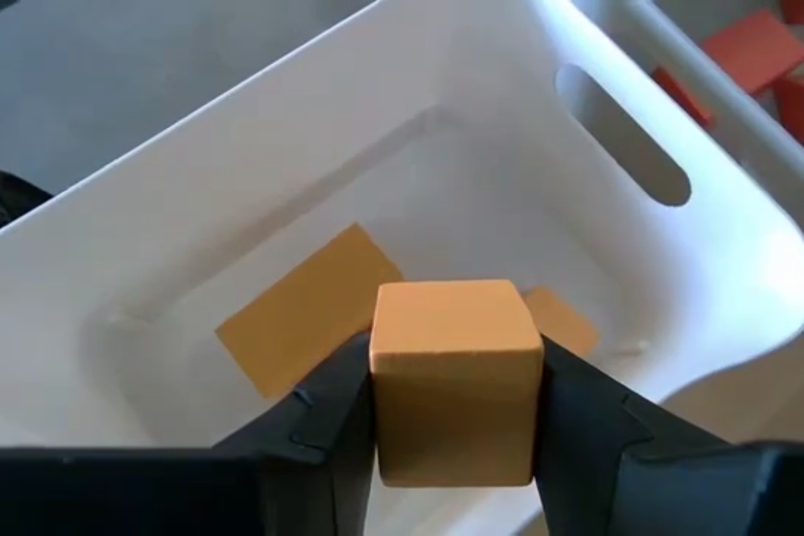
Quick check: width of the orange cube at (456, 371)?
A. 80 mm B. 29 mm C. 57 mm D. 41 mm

B. 29 mm

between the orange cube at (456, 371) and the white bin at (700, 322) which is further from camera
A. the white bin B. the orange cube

A. the white bin

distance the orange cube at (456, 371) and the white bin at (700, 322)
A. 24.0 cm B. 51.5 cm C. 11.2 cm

C. 11.2 cm

